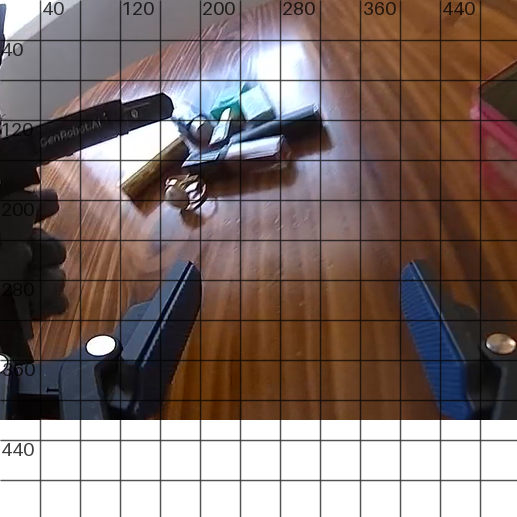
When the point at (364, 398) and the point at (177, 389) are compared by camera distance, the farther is the point at (177, 389).
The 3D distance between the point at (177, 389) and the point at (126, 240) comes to 6.4 inches.
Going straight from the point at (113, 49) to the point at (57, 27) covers 11.0 inches.
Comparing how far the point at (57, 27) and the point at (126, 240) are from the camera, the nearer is the point at (126, 240).
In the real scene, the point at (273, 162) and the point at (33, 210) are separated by 7.1 inches, point to point.
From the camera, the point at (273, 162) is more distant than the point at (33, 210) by 4.0 inches.
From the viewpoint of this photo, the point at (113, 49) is 53.4 inches away.
